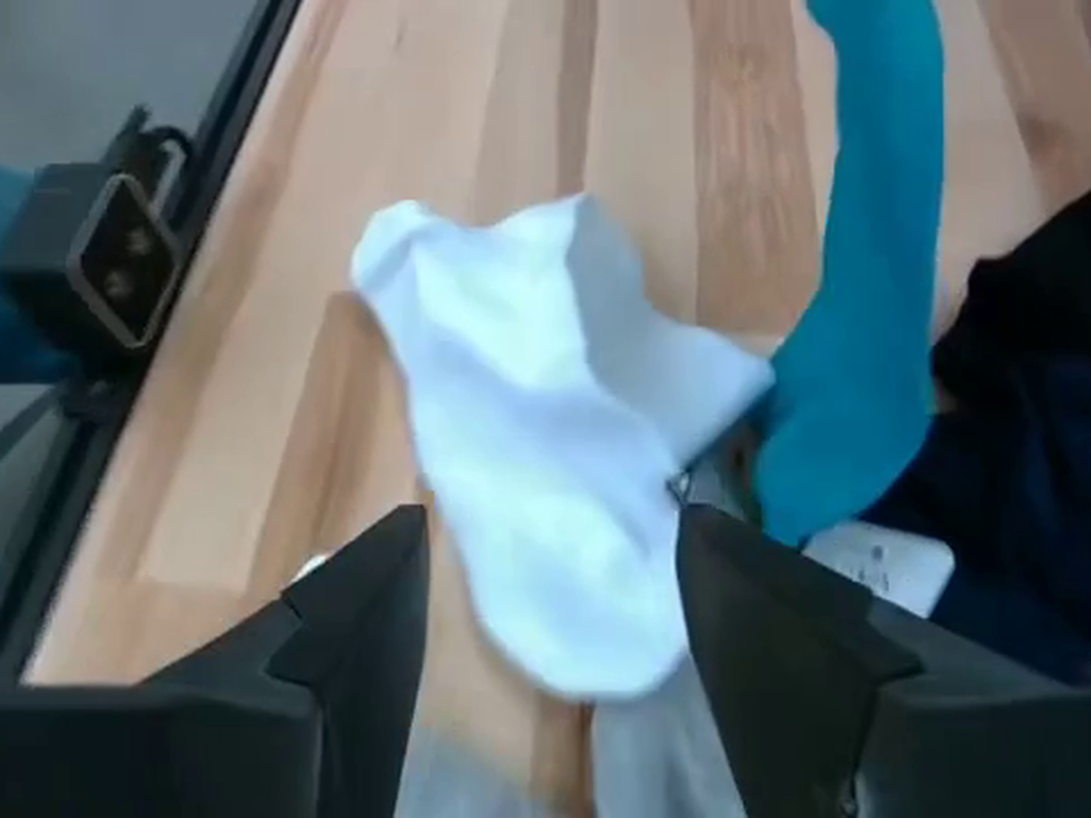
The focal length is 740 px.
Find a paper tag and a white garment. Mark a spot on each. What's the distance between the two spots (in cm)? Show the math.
Paper tag: pixel (892, 560), depth ≈ 17.7 cm
White garment: pixel (573, 394), depth ≈ 18.1 cm
Gap across the image ≈ 8.7 cm
Depth gap = 18.1 − 17.7 = 0.4 cm
Straight-line distance = √(gap across the image² + depth gap²) = √(8.7² + 0.4²) = 8.7 cm
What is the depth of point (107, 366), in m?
0.24
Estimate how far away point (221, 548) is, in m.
0.22
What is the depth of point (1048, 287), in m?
0.22
